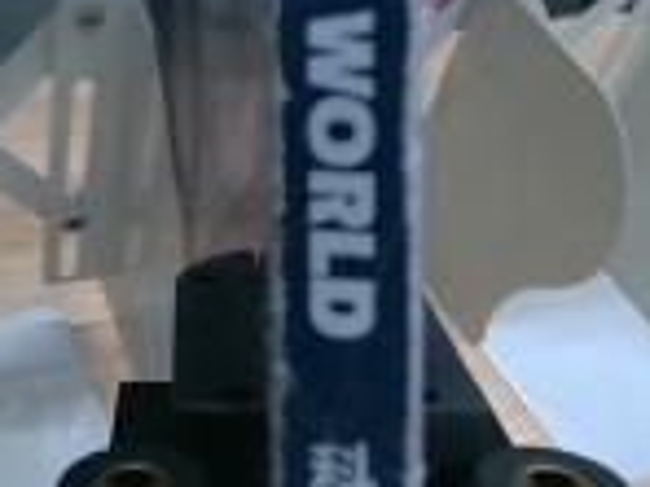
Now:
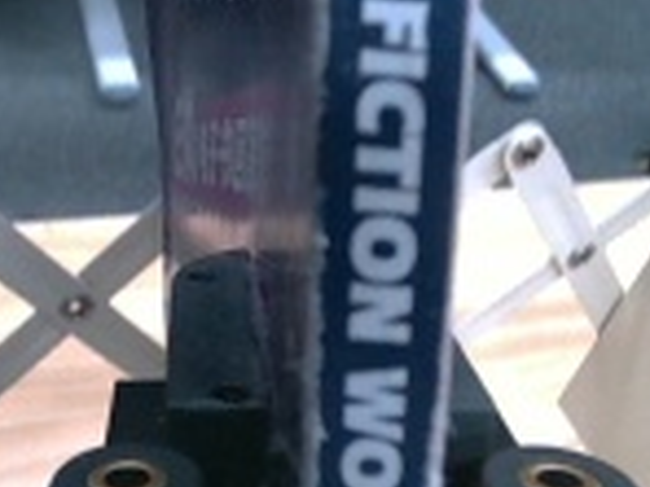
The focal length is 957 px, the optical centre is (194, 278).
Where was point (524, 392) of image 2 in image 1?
hidden
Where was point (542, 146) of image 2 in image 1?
out of view
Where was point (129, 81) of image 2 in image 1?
out of view
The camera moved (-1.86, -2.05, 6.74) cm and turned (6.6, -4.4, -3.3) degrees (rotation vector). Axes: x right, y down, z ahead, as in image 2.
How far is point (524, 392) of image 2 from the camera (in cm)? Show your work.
Match in image 1: hidden, so can't triangulate
Depth by eye ~ 38.5 cm
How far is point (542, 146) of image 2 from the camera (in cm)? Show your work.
Match in image 1: out of view, so can't triangulate
Depth by eye ~ 24.9 cm
